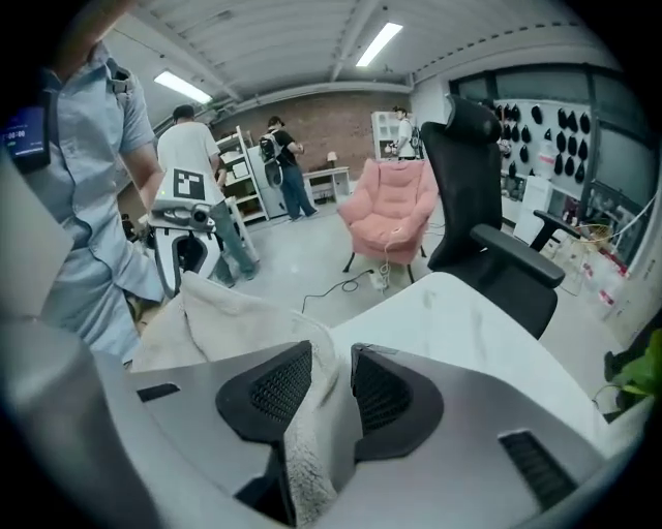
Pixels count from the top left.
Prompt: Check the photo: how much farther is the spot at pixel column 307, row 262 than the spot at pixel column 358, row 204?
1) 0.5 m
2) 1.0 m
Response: 1

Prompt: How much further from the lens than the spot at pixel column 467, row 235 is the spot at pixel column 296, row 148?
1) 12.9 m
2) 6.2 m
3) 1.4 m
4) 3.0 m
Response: 3

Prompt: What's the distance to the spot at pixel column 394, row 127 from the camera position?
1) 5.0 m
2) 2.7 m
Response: 2

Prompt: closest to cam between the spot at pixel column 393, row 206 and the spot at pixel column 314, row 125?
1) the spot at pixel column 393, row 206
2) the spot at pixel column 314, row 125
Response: 1

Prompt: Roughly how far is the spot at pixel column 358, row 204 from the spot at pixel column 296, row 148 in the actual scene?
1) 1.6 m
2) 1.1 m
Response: 1

